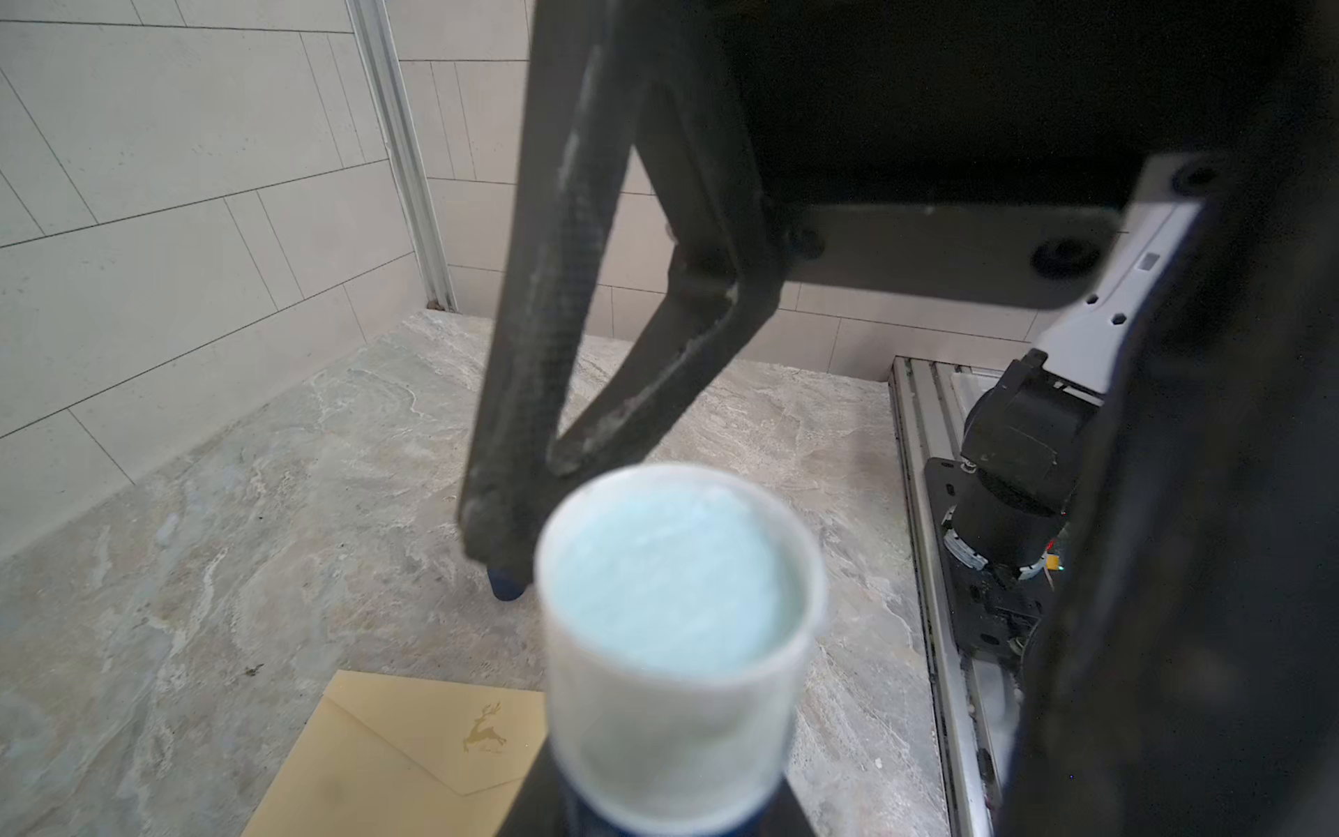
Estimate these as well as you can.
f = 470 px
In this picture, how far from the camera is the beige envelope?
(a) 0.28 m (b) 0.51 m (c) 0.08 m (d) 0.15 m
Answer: (a)
